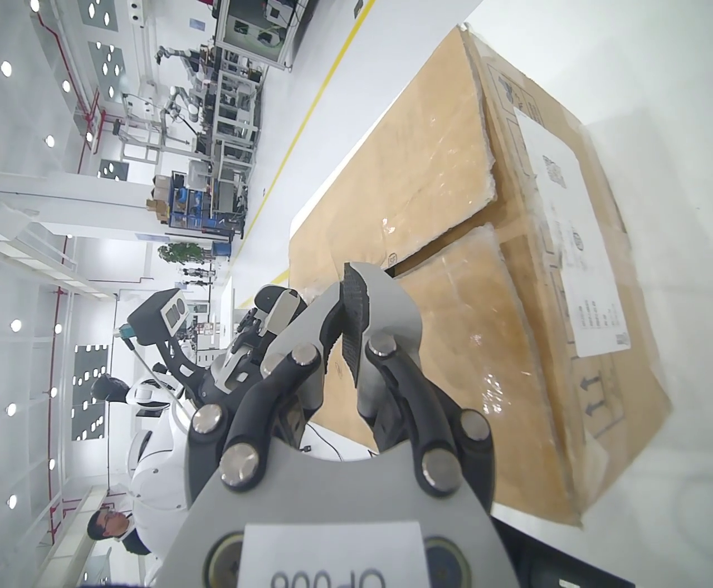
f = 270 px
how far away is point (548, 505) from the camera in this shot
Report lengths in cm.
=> 8.8
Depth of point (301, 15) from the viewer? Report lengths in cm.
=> 250.8
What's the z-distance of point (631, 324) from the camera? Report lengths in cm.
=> 14.2
